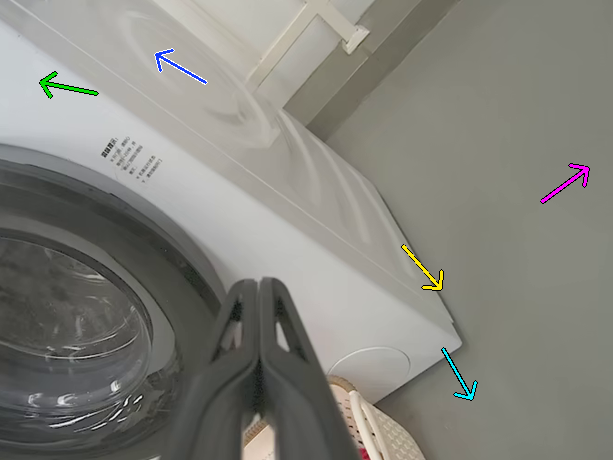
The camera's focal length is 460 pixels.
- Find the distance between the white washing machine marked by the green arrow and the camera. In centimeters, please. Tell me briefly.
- Looks like 35.5 centimetres.
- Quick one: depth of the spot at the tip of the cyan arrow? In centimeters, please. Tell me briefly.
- That's 59.6 centimetres.
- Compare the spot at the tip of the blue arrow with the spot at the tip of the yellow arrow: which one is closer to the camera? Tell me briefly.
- It's the spot at the tip of the blue arrow.
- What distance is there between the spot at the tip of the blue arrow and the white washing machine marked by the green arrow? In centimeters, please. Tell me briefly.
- Estimated: 21.1 centimetres.
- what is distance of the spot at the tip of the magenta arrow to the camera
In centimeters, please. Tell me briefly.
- 66.3 centimetres.
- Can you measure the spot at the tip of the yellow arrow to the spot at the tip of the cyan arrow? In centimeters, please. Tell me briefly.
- My estimate is 18.2 centimetres.
